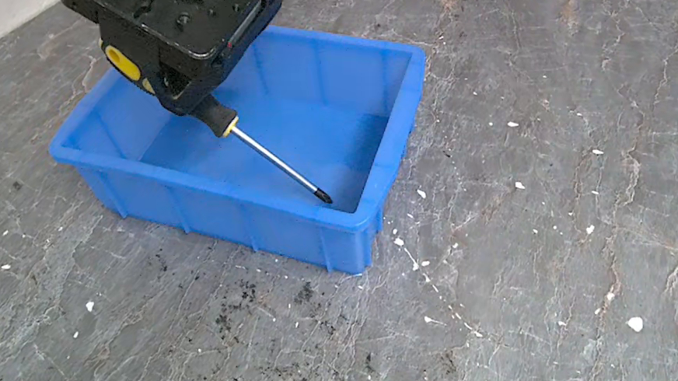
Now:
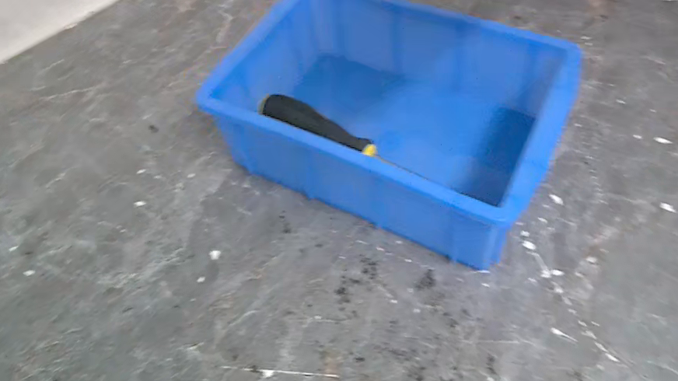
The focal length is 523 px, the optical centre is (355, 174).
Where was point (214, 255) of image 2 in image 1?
[90, 307]
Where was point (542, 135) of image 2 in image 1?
[390, 138]
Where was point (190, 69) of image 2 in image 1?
[56, 118]
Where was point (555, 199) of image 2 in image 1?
[421, 194]
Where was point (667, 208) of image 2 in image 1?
[519, 186]
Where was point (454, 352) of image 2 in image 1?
[334, 358]
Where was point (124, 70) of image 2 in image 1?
out of view
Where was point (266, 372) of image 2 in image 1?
out of view
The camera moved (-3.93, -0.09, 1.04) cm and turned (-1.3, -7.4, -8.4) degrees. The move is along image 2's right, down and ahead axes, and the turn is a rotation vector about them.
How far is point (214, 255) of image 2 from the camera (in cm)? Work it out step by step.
In image 1: (90, 307)
Lens distortion: small, but non-square pixels can throw off triangulation
Depth ≈ 32.1 cm
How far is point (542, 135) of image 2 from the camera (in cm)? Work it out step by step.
In image 1: (390, 138)
Lens distortion: small
With the camera's turn undone = (390, 138) rotated by (1.3, 7.4, 8.4) degrees = (465, 136)
Shift in x = 465 − 542 = -77 px
Pixels from centre = 465 − 355 = 110 px
Depth = (focal length × move right − pixels from centre × move ahead) ÷ shift = (523 × (-3.93) − 110 × 1.04) ÷ (-77) = (-2055.39 − 114.4) ÷ (-77) = -2169.79 ÷ (-77) = 28.2 cm
